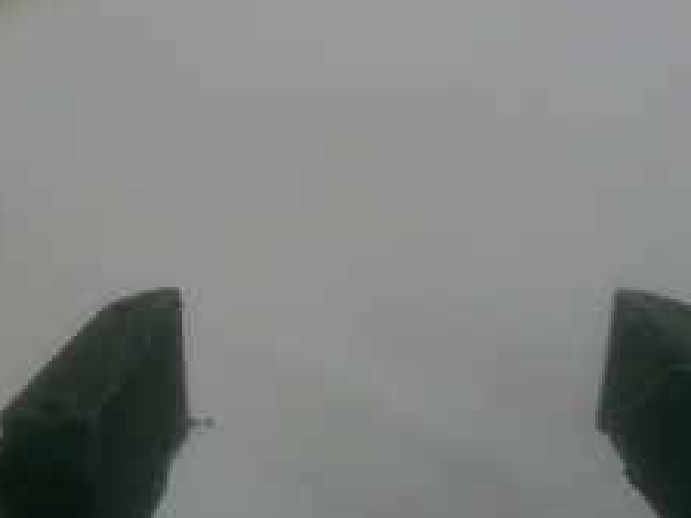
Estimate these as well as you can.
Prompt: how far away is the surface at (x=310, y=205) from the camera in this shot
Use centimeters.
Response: Maybe 22.3 centimeters.

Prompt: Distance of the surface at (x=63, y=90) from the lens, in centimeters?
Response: 29.5 centimeters.

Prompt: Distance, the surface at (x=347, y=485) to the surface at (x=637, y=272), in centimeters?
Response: Around 10.2 centimeters.

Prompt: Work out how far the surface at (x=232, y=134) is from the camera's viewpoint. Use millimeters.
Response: The camera is 259 millimeters from the surface at (x=232, y=134).

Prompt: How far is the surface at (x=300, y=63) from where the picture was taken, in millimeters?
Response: The depth is 294 millimeters.

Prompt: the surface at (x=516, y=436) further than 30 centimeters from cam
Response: No.

